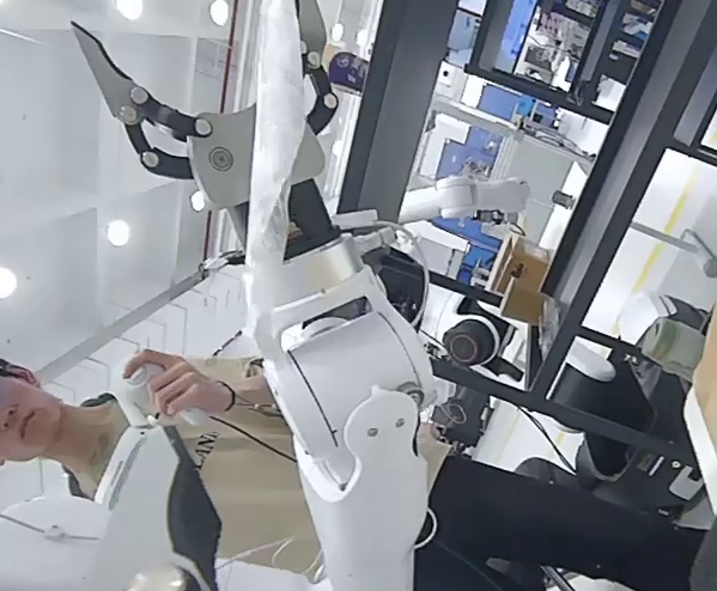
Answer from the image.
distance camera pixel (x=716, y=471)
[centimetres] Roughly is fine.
Somewhere near 22 cm.
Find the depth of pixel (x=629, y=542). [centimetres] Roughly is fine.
83 cm, roughly.
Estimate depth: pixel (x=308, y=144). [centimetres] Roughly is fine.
37 cm, roughly.
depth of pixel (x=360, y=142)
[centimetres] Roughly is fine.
Depth: 72 cm.
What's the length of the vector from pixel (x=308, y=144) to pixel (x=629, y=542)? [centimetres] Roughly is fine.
About 81 cm, straight-line.
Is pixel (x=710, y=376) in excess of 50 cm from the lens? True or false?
False
